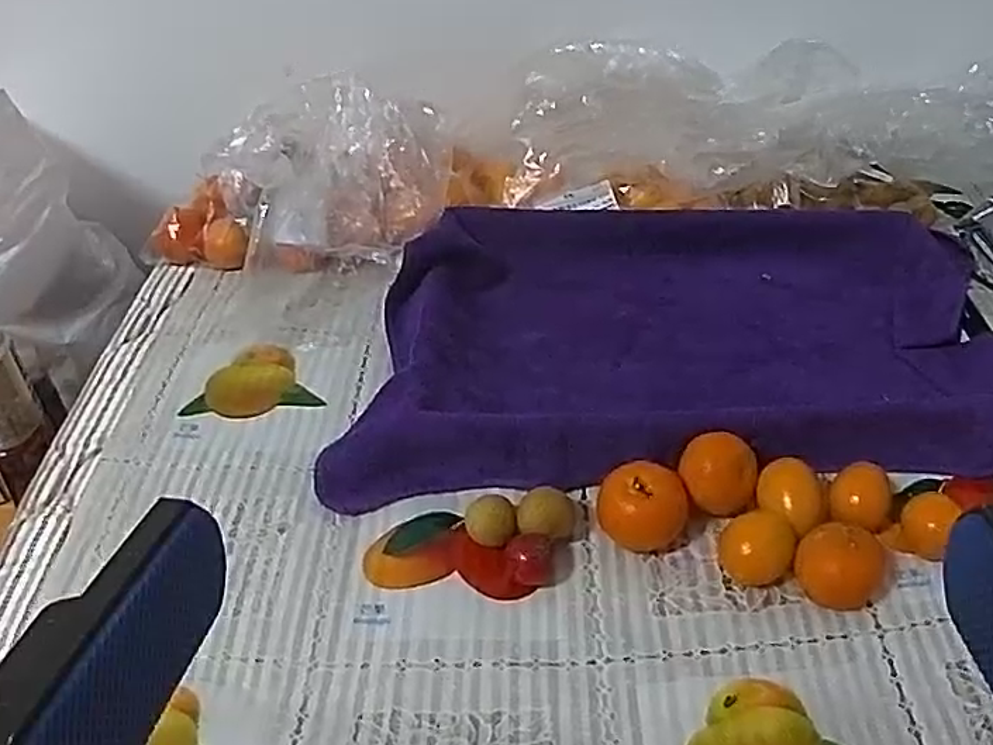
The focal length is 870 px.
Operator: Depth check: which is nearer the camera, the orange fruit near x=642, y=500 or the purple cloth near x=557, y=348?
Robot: The orange fruit.
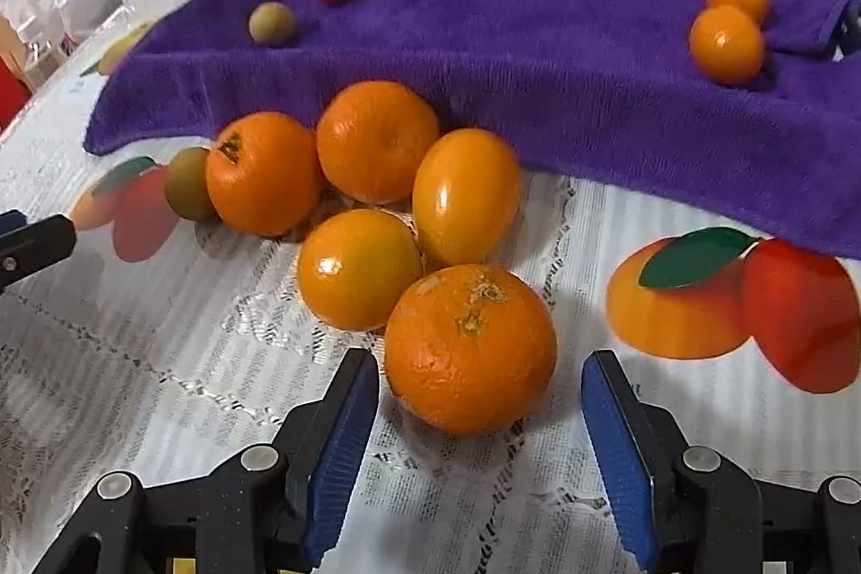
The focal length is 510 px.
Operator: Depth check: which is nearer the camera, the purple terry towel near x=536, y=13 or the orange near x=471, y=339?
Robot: The orange.
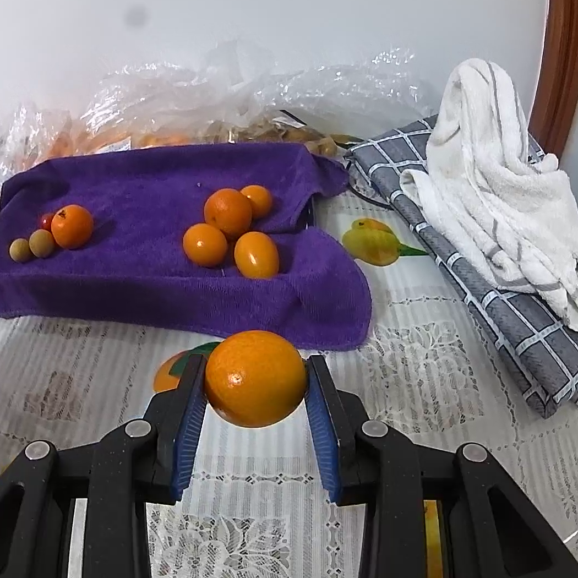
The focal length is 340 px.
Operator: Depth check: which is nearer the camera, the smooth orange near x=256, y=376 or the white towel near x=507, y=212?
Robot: The smooth orange.
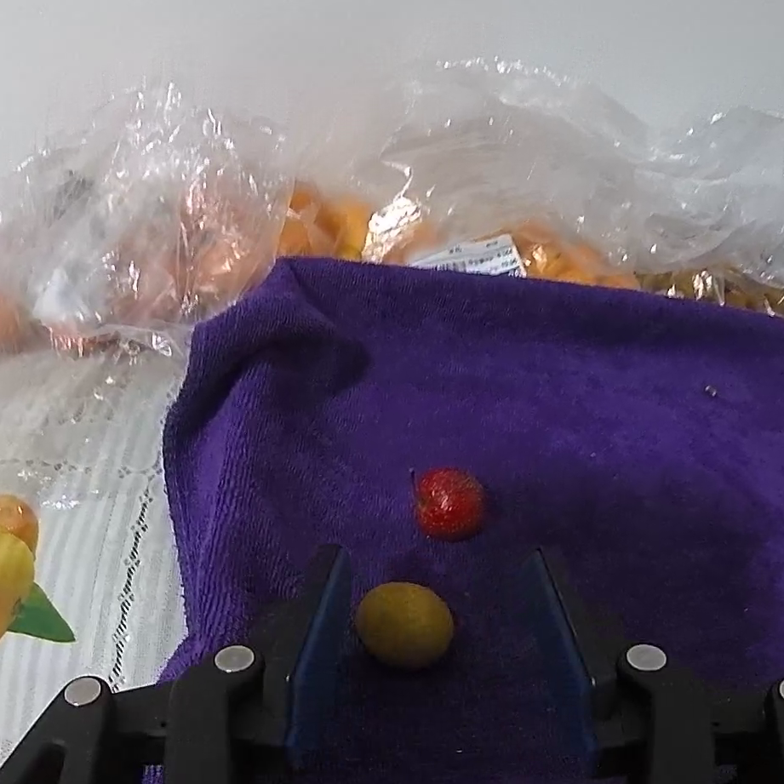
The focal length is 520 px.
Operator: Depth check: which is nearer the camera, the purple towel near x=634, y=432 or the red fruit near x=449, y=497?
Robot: The red fruit.
